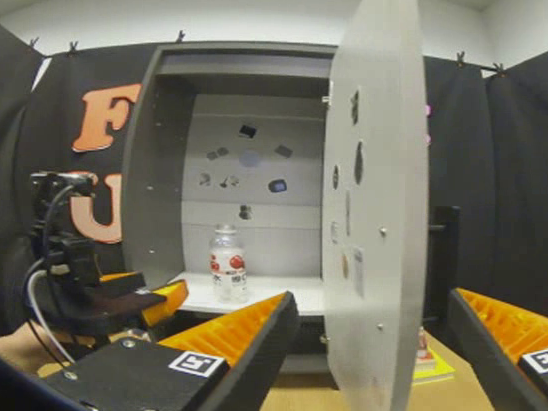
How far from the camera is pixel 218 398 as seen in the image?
62mm

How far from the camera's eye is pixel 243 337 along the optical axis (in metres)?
0.100

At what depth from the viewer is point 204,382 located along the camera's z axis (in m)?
0.065

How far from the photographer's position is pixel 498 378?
0.192ft

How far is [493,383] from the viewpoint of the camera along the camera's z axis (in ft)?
0.202

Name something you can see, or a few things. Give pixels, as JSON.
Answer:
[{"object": "bottle", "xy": [227, 276]}, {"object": "door", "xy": [373, 206]}]
